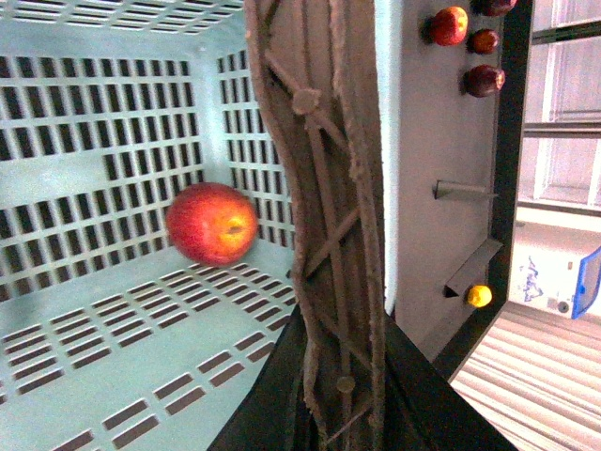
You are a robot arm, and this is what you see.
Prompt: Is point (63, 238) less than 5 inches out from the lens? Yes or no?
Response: No

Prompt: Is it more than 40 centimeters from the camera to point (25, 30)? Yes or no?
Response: No

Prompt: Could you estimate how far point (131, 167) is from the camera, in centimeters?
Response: Roughly 32 centimeters

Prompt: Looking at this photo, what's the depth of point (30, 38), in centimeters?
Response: Roughly 25 centimeters

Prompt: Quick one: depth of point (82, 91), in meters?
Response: Roughly 0.28 meters

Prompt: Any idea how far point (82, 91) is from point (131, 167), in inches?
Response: Roughly 3 inches

